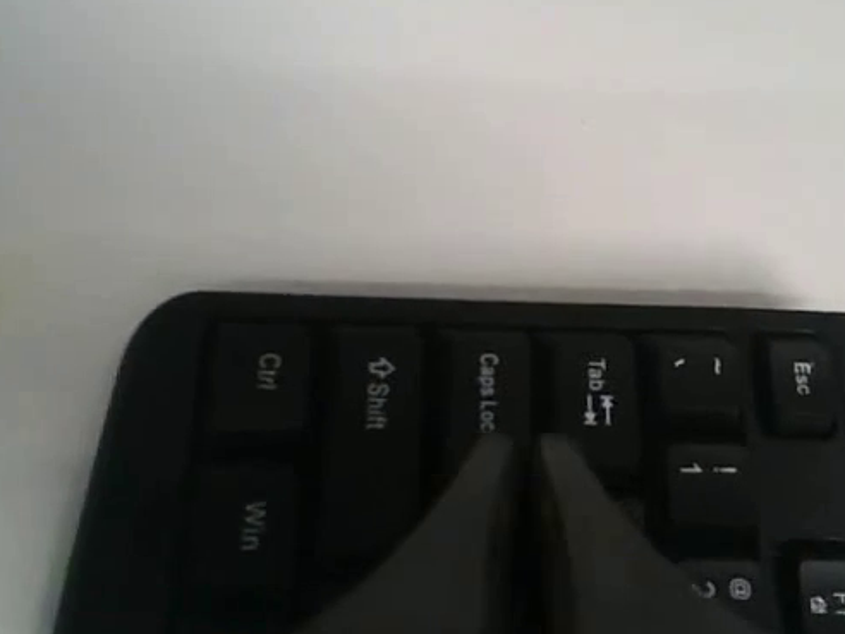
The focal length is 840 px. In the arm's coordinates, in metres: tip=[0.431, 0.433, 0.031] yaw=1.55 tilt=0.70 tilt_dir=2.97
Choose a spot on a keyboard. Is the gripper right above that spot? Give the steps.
Keyboard: at (292, 380)
Going straight down, the gripper lands at: (489, 551)
Gap right in the image ≈ -0.037 m
Gap up in the image ≈ 0.026 m
Image right, in the arm's axes = (cos(yaw), sin(yaw)) = (cos(1.55), sin(1.55)) = (0.021, 1.000)
Image up, in the arm's axes = (-sin(yaw), cos(yaw)) = (-1.000, 0.021)
Move = gap right × image right + gap up × image up = -0.037 × (0.021, 1.000) + 0.026 × (-1.000, 0.021) = (-0.027, -0.036) m
Target = tip + move = (0.431, 0.433) + (-0.027, -0.036) = (0.404, 0.397) m
Length of the move = √((-0.027)² + (-0.036)²) = 0.045 m
Lined up (within 0.02 m)? 0.045 ≥ 0.02, so no
